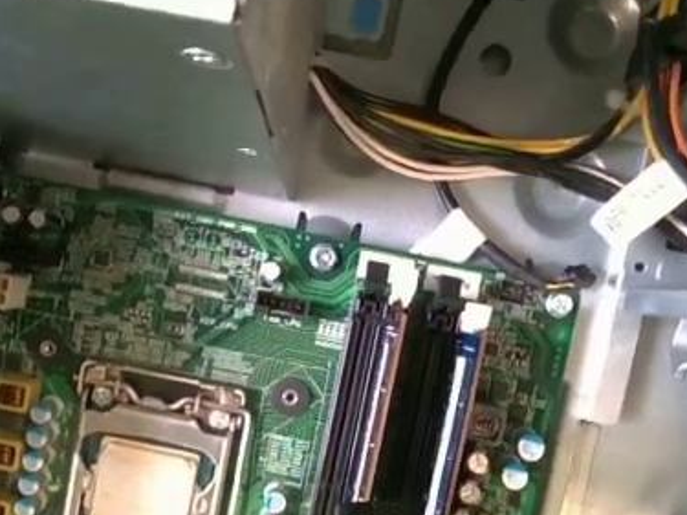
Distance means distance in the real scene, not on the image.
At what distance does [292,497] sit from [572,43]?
0.165 m

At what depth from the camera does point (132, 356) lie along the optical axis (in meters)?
0.215

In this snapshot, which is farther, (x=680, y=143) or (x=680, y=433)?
(x=680, y=433)

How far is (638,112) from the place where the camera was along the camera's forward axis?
20.4 cm

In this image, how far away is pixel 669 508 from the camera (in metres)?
0.237

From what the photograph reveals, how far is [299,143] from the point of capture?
0.687 ft

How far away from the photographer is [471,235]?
0.726 ft

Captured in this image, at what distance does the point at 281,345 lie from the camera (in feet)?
0.712

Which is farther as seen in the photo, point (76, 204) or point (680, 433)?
point (680, 433)

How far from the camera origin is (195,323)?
0.710 feet

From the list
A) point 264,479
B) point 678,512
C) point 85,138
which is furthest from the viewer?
point 678,512

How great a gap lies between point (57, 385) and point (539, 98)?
173 mm

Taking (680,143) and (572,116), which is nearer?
(680,143)

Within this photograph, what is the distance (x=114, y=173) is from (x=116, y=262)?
2.8 cm

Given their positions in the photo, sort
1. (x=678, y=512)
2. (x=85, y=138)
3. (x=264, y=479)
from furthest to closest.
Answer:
(x=678, y=512) → (x=264, y=479) → (x=85, y=138)

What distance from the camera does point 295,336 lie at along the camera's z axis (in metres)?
0.217

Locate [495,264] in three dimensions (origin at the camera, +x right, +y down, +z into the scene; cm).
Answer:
(4.6, 0.3, 22.4)

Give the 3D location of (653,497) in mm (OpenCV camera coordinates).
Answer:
(103, 80, 237)

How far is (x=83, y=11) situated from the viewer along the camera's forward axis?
82 mm

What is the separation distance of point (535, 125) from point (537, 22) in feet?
0.104

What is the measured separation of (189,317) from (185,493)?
0.053 m

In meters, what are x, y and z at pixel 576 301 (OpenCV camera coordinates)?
(0.070, 0.014, 0.222)
